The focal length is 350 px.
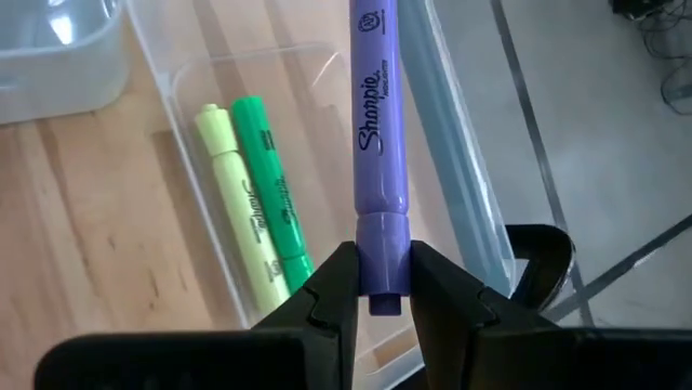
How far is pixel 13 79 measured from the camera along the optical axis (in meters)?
0.12

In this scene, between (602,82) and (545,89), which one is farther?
(602,82)

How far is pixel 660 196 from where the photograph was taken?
6.121 ft

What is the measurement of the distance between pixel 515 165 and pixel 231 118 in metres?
1.45

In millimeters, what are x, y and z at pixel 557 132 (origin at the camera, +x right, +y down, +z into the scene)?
(921, -288, 1577)

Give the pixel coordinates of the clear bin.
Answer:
[315,65]

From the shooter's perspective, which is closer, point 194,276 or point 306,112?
point 194,276

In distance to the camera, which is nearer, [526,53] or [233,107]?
[233,107]

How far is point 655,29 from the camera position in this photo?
6.556 feet

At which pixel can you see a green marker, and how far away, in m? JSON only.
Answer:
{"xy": [271, 184], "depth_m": 0.196}

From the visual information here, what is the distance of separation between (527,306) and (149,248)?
240 mm

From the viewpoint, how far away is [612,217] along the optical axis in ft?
5.51

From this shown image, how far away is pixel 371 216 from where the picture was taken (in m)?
0.10

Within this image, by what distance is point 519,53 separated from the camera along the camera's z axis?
1528 millimetres

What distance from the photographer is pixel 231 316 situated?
19.9 centimetres

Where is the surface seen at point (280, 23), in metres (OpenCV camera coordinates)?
(-0.048, -0.113, 0.227)

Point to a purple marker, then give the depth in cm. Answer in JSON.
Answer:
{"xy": [375, 130], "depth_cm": 10.4}

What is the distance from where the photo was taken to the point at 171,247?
189mm

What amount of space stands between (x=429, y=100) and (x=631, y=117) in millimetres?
2139

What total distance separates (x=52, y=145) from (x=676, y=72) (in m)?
2.82
